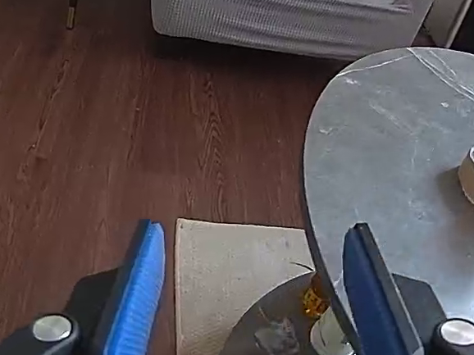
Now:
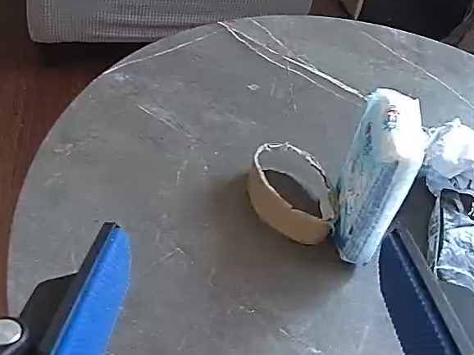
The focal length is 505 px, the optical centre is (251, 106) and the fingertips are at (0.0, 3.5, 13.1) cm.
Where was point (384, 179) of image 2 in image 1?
out of view
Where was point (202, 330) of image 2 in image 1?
[449, 269]
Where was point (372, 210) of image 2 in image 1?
out of view
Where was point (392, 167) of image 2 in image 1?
out of view
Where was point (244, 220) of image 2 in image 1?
[460, 198]
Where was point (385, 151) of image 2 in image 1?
out of view
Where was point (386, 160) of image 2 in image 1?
out of view
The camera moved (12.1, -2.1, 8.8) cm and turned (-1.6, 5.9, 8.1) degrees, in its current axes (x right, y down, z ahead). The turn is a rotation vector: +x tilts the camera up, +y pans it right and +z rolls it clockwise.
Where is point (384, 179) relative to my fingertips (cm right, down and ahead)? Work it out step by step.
Same point in image 1: out of view, so can't triangulate
Depth by eye ≈ 20.4 cm
Right of the camera ≈ 5.6 cm
Down from the camera ≈ 3.0 cm
From the fingertips = (right, down, depth) - fingertips = (5.6, 3.0, 20.4) - (0.0, 3.5, 13.1) = (5.6, -0.5, 7.3) cm
Between the fingers? no
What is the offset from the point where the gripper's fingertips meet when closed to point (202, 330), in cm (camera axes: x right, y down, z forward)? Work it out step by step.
Same point in image 1: (449, 269)
Lens distortion: too large to triangulate
Depth by eye ≈ 19.7 cm
Right of the camera ≈ -2.0 cm
Down from the camera ≈ 9.4 cm
From the fingertips = (right, down, depth) - fingertips = (-2.0, 9.4, 19.7) - (0.0, 3.5, 13.1) = (-2.0, 5.9, 6.6) cm
Between the fingers? no
